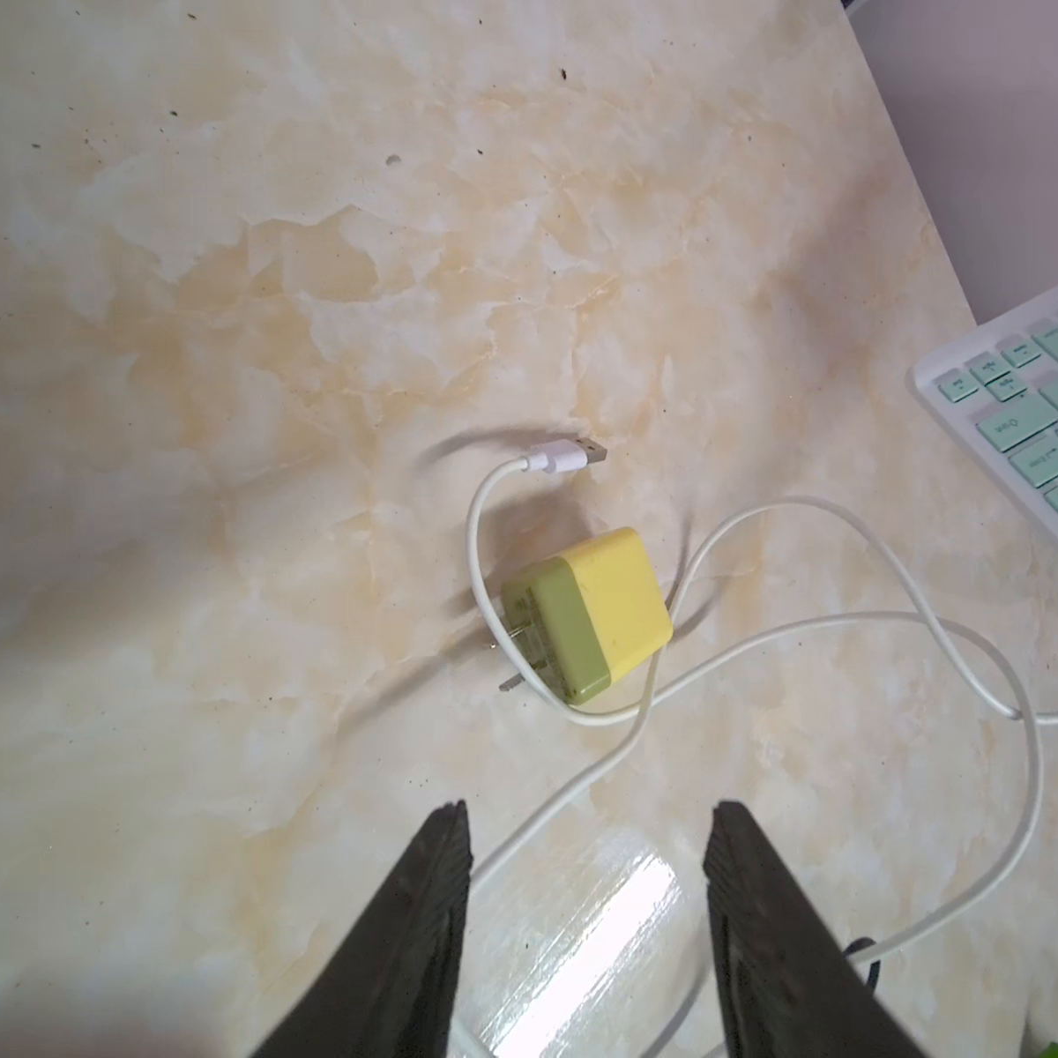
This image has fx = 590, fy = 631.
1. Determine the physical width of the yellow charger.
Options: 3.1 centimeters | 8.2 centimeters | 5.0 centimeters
5.0 centimeters
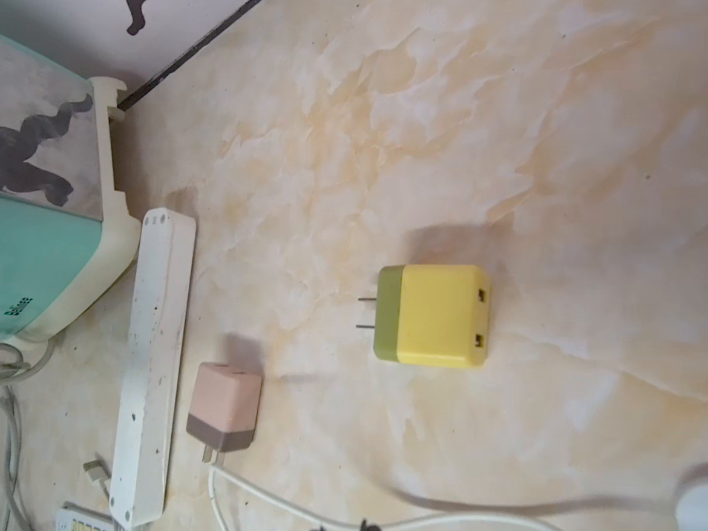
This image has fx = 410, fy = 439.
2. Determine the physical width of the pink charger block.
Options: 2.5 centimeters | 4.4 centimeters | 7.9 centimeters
4.4 centimeters
